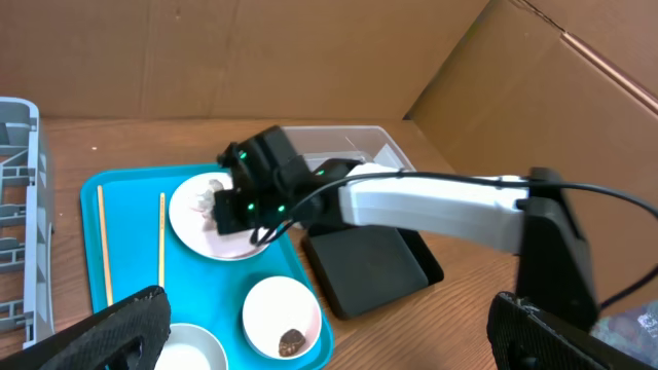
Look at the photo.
the grey dish rack at (35, 318) in-plane TCP correction: 286 millimeters left, 185 millimeters down
axial distance tip to the grey dish rack at (35, 318): 160 millimeters
